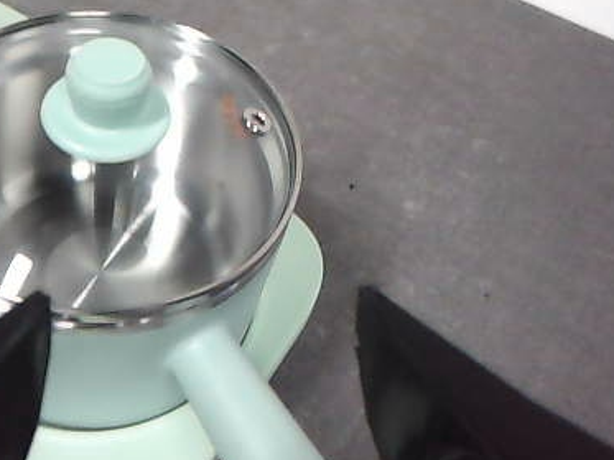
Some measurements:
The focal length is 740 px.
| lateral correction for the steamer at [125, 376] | Left |
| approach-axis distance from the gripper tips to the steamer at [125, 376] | 0.121 m |
